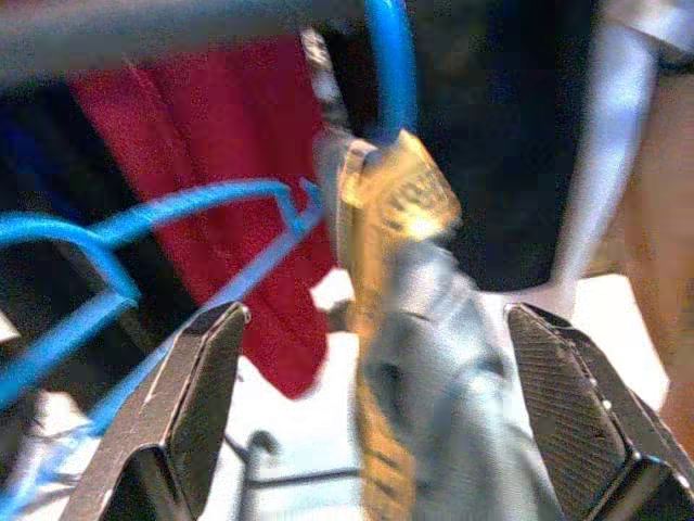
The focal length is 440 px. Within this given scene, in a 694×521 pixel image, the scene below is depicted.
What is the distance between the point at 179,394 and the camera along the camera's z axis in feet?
0.244

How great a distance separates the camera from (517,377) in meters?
0.105

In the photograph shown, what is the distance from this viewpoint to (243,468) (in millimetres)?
885

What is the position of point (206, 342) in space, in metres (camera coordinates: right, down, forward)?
(-0.028, 0.016, 0.086)

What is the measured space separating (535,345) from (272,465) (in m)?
0.926

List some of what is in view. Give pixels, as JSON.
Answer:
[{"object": "garment", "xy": [423, 326]}, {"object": "hook", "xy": [388, 65]}]

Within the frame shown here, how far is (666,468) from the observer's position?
0.064m

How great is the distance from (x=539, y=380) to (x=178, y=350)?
0.073 metres

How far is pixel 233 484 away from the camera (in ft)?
2.890

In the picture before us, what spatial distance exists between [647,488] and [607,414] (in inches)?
0.44

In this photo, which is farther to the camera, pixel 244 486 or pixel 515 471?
pixel 244 486

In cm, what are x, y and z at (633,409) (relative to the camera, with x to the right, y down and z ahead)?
(4.6, 2.5, 7.2)

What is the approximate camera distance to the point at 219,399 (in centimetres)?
8.7

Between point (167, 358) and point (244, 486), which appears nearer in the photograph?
point (167, 358)

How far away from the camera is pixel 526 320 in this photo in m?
0.104

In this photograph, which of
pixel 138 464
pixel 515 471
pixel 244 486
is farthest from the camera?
pixel 244 486

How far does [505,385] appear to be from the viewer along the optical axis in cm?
9.6

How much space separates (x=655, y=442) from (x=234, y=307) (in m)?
0.085
